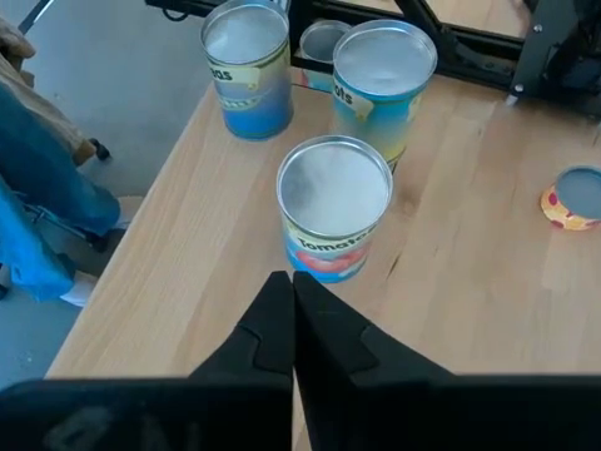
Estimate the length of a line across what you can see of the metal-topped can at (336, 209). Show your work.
Physical size: about 6.2 cm
Opposite edges: (277, 184), (376, 226)
Apparent size = sqrt((376 - 277)^2 + (226 - 184)^2) = 108 px
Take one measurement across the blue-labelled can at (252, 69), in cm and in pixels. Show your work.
Physical size: about 5.7 cm
Opposite edges: (212, 71), (287, 68)
Apparent size = sqrt((287 - 212)^2 + (71 - 68)^2) = 75 px
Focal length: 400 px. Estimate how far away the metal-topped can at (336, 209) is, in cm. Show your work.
Distance = focal length * physical size / apparent size = 400 * 6.2 / 108 = 23.0 cm
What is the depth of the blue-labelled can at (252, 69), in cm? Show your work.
Distance = focal length * physical size / apparent size = 400 * 5.7 / 75 = 30.4 cm
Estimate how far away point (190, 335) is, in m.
0.31
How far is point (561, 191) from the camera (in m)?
0.43
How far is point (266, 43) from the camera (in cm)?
28.4
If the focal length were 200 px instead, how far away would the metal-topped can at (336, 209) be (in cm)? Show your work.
Distance = focal length * physical size / apparent size = 200 * 6.2 / 108 = 11.5 cm
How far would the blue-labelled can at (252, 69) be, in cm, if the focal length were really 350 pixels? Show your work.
Distance = focal length * physical size / apparent size = 350 * 5.7 / 75 = 26.6 cm
